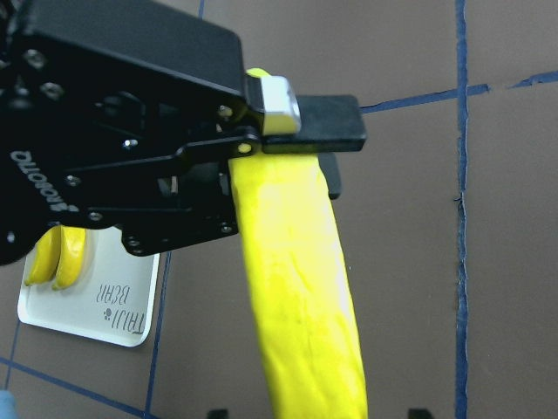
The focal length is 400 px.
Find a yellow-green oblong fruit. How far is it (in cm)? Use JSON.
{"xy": [72, 243], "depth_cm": 67.8}
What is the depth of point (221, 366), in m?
0.499
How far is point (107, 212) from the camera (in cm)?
17.5
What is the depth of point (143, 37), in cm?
12.6
